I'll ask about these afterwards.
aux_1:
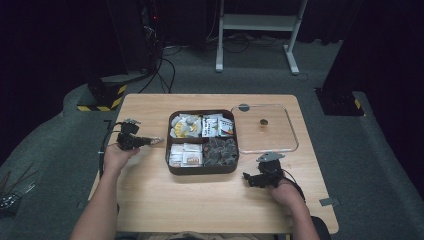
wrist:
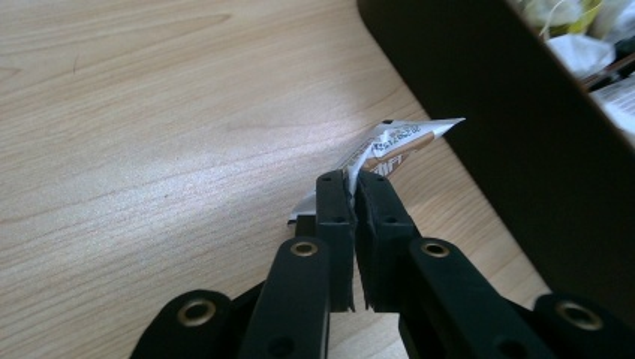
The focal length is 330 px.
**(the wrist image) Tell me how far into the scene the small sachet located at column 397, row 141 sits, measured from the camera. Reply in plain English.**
By my estimate, the small sachet located at column 397, row 141 is 11.6 centimeters from the camera.

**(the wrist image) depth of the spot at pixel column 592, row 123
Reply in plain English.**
The distance between the lens and the spot at pixel column 592, row 123 is 9.9 centimeters.

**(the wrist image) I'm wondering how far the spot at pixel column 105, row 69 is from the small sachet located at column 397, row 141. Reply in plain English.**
The straight-line distance between the small sachet located at column 397, row 141 and the spot at pixel column 105, row 69 is 12.6 centimeters.

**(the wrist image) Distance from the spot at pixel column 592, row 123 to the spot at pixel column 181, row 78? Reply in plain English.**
The spot at pixel column 592, row 123 lies at a distance from the spot at pixel column 181, row 78 of about 15.4 centimeters.

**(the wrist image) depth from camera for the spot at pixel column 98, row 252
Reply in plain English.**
The range from the camera to the spot at pixel column 98, row 252 is 11.6 centimeters.

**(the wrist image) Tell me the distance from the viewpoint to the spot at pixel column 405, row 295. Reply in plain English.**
The range from the camera to the spot at pixel column 405, row 295 is 7.5 centimeters.

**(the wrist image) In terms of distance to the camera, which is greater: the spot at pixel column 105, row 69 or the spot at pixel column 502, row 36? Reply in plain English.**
Measured from the camera, the farther of the spot at pixel column 105, row 69 and the spot at pixel column 502, row 36 is the spot at pixel column 105, row 69.

